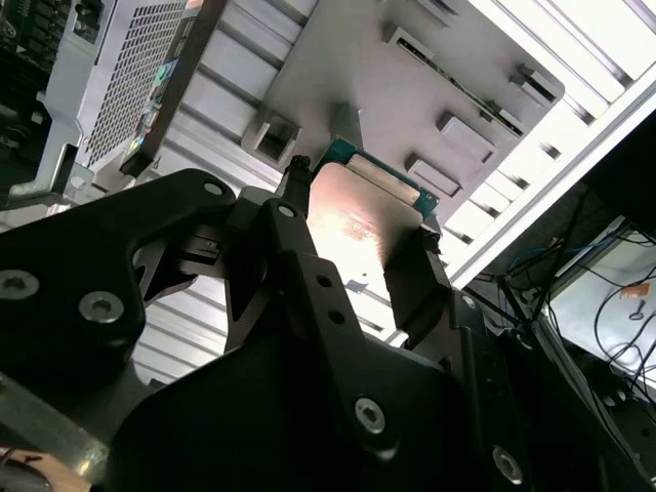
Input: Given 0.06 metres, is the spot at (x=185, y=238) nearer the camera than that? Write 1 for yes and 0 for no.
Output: 0
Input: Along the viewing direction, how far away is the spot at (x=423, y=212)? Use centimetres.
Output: 14.4 centimetres
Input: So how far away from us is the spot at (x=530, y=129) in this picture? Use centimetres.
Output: 37.0 centimetres
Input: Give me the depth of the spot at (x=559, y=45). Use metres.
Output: 0.338 metres
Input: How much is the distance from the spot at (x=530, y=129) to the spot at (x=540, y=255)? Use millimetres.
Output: 1111 millimetres
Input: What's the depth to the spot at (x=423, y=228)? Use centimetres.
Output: 14.7 centimetres
